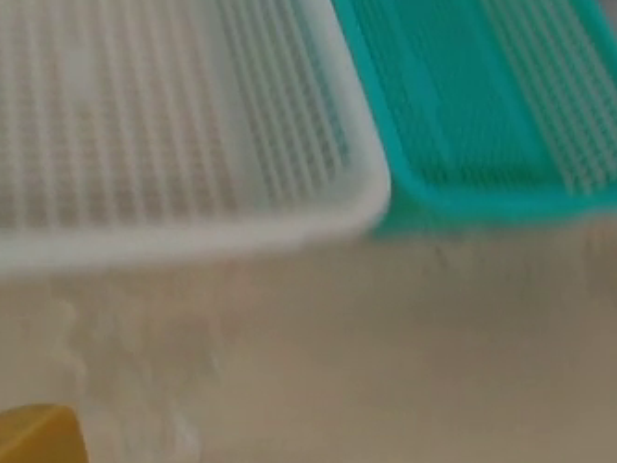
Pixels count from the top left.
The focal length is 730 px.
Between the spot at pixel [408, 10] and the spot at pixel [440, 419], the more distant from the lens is the spot at pixel [408, 10].
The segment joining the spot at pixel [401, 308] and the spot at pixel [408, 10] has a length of 29.6 cm.
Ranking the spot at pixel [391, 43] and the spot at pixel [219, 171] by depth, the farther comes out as the spot at pixel [391, 43].
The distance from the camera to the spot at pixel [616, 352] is 53.5 cm.
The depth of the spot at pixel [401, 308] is 48.2 cm.
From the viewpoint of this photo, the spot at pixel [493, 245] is 54.1 cm away.
